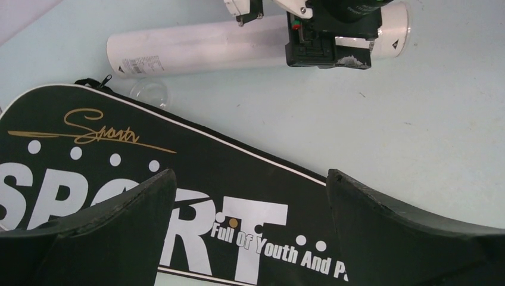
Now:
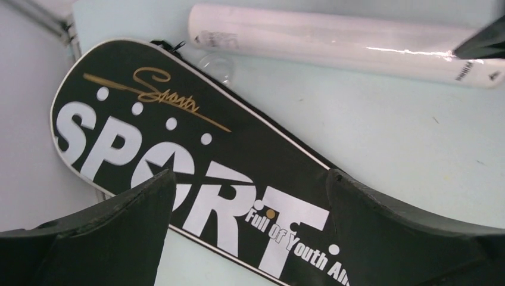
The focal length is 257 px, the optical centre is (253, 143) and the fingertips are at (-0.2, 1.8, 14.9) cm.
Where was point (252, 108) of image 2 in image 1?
[192, 125]
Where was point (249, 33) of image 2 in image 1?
[170, 52]
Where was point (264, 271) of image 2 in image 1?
[241, 281]
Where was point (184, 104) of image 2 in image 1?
[124, 137]
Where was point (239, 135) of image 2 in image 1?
[185, 154]
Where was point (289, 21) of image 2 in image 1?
[205, 32]
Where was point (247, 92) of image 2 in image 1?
[185, 110]
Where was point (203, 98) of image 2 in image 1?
[141, 126]
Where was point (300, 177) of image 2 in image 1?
[253, 179]
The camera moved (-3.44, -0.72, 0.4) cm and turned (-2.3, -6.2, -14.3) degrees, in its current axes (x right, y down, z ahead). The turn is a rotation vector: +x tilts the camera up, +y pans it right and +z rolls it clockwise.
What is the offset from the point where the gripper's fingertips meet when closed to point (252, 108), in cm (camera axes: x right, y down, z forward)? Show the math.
Match in image 1: (192, 125)
Lens distortion: small
With the camera's turn undone = (192, 125) rotated by (2.3, 6.2, 14.3) degrees = (228, 104)
Disparity in x = 228 − 252 = -24 px
Pixels from centre = 228 − 253 = -25 px
Depth = (focal length × move right − pixels from centre × move ahead) ÷ disparity = (257 × (-3.44) − (-25) × 0.4) ÷ (-24) = (-884.08 − (-10)) ÷ (-24) = -874.08 ÷ (-24) = 36.4 cm
Right of the camera = (x − centre x) × depth ÷ focal length = (252 − 253) × 36.4 ÷ 257 = -0.1 cm
Down from the camera = (y − centre y) × depth ÷ focal length = (108 − 143) × 36.4 ÷ 257 = -5.0 cm
Offset = (right, down, depth) − fingertips = (-0.1, -5.0, 36.4) − (-0.2, 1.8, 14.9) = (0.1, -6.8, 21.5) cm
Is that point where the fingertips would close? no
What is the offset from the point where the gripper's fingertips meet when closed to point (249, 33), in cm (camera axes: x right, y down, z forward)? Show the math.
Match in image 1: (170, 52)
Lens distortion: small
With the camera's turn undone = (170, 52) rotated by (2.3, 6.2, 14.3) degrees = (224, 28)
Disparity in x = 224 − 249 = -25 px
Pixels from centre = 224 − 253 = -29 px
Depth = (focal length × move right − pixels from centre × move ahead) ÷ disparity = (257 × (-3.44) − (-29) × 0.4) ÷ (-25) = (-884.08 − (-11.6)) ÷ (-25) = -872.48 ÷ (-25) = 34.9 cm
Right of the camera ≈ -0.5 cm
Down from the camera ≈ -15.1 cm
Offset = (right, down, depth) − fingertips = (-0.5, -15.1, 34.9) − (-0.2, 1.8, 14.9) = (-0.3, -16.9, 20.0) cm
Is that point where the fingertips would close? no
